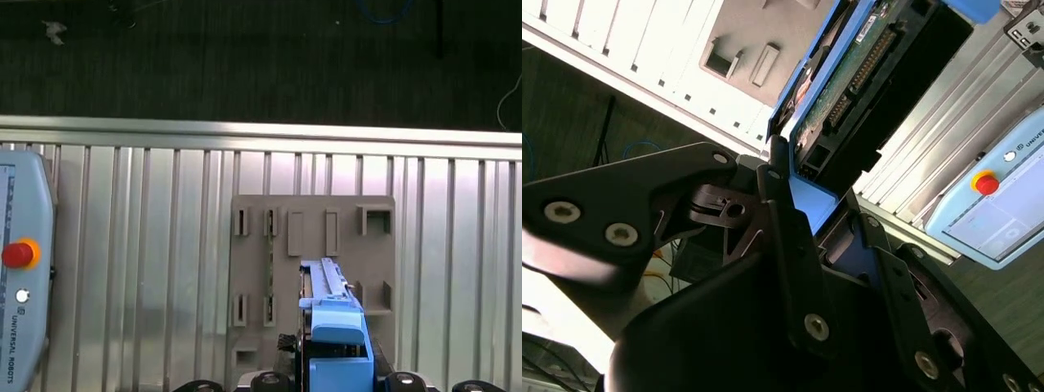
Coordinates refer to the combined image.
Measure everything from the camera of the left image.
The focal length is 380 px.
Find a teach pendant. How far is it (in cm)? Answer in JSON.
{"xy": [19, 283], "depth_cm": 44.5}
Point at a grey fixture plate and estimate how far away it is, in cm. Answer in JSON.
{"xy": [255, 246], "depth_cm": 47.9}
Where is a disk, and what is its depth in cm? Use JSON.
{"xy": [330, 307], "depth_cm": 13.9}
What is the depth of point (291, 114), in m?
1.31
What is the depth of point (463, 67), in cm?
130.9
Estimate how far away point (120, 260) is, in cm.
48.9
